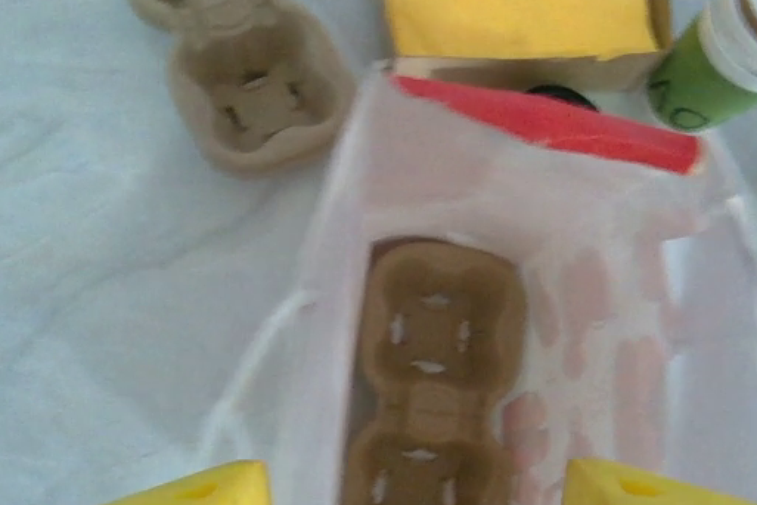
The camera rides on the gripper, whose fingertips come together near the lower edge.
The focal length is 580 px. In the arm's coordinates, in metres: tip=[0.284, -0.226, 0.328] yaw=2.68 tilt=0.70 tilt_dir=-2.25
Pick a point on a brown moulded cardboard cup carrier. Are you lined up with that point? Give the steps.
Brown moulded cardboard cup carrier: at (260, 77)
Going straight down, the gripper lands at: (334, 427)
Gap right in the image ≈ -0.057 m
Gap up in the image ≈ 0.241 m
Image right, in the arm's axes = (cos(yaw), sin(yaw)) = (cos(2.68), sin(2.68)) = (-0.895, 0.445)
Image up, in the arm's axes = (-sin(yaw), cos(yaw)) = (-0.445, -0.895)
Move = gap right * image right + gap up * image up = -0.057 * (-0.895, 0.445) + 0.241 * (-0.445, -0.895) = (-0.056, -0.241) m
New position = tip + move = (0.284, -0.226) + (-0.056, -0.241) = (0.228, -0.467) m
Distance to move = sqrt((-0.056)^2 + (-0.241)^2) = 0.247 m
Lined up (within 0.02 m)? 0.247 >= 0.02, so no
